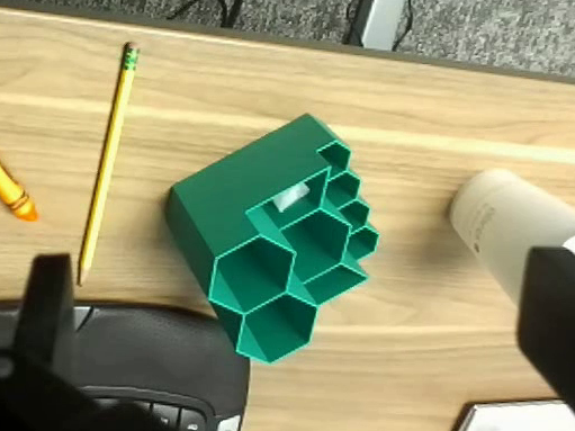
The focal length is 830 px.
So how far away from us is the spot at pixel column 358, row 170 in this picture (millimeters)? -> Roughly 580 millimeters.
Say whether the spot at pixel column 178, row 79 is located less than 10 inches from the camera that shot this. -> No.
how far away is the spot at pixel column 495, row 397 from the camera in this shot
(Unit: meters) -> Roughly 0.777 meters.
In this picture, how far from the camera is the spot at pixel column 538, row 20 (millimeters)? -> Roughly 1461 millimeters.
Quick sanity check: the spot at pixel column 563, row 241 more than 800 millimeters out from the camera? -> No.
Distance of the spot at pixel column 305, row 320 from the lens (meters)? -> Roughly 0.512 meters.
